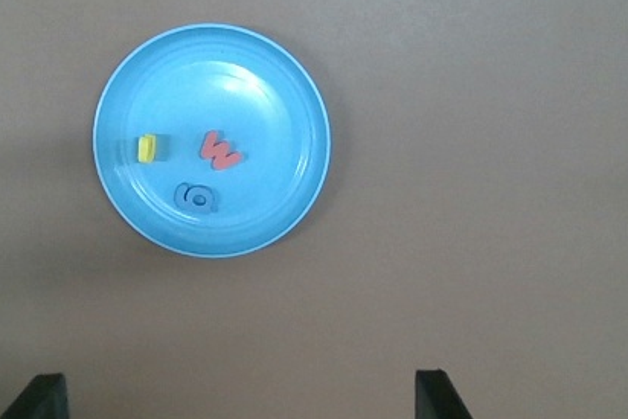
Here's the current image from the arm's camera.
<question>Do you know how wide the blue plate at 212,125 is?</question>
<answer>About 7.8 in, judging by the image.</answer>
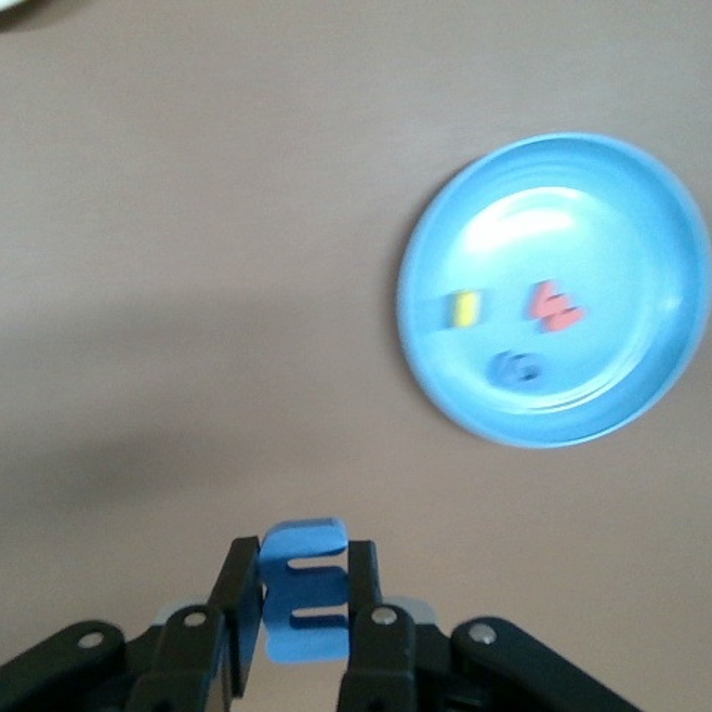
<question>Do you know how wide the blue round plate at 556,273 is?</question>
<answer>About 7.9 in, judging by the image.</answer>
